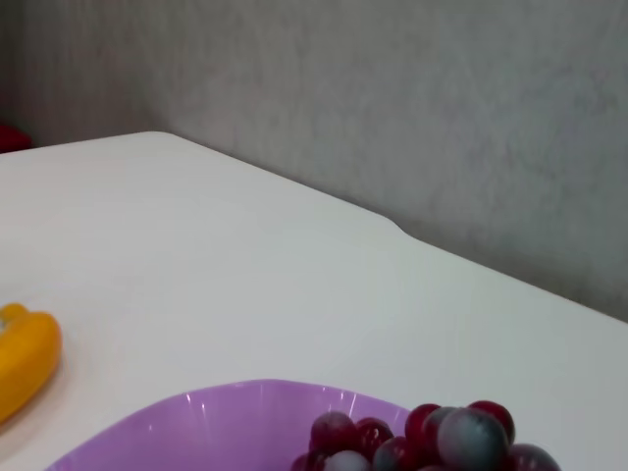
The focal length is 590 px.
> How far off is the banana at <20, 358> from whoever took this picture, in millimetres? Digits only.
316
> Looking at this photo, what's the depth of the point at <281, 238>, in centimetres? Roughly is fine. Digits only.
58
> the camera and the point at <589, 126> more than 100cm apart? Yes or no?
No.
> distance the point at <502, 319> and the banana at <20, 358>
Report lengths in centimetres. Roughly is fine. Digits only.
35
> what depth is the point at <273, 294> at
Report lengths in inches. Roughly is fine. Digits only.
19
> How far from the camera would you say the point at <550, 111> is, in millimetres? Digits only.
522
